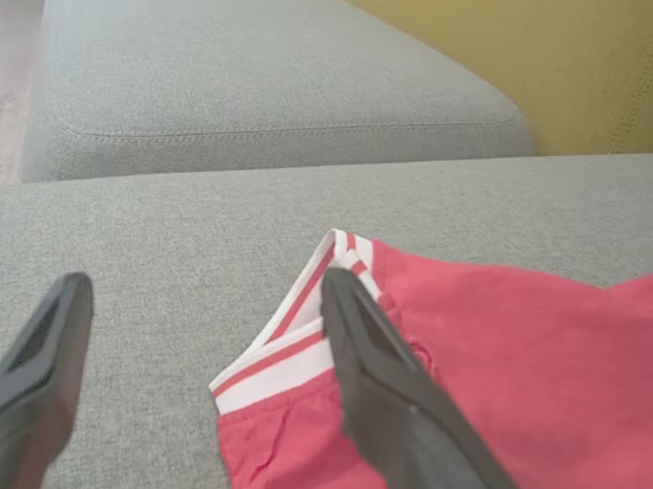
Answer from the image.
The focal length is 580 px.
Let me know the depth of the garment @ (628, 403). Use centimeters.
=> About 20.4 centimeters from the camera.
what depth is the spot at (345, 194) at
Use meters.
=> Around 0.390 meters.
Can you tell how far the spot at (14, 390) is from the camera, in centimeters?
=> The spot at (14, 390) sits about 7.0 centimeters away.
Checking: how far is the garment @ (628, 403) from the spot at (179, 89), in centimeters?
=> About 49.3 centimeters apart.
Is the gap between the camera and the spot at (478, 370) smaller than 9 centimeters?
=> No
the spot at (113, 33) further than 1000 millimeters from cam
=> No
